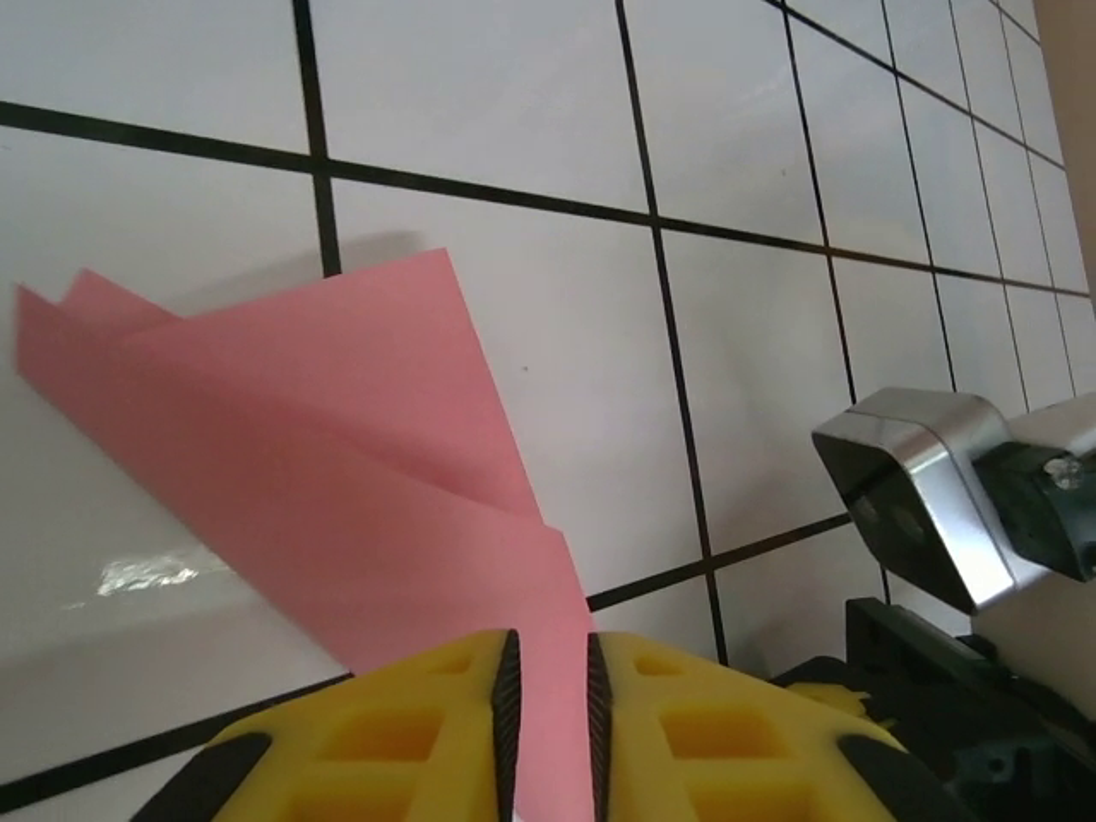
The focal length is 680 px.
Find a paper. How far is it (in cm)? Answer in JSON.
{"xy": [321, 428], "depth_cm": 12.8}
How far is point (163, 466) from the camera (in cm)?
11.0
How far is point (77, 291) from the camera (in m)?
0.106
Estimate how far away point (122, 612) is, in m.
0.104
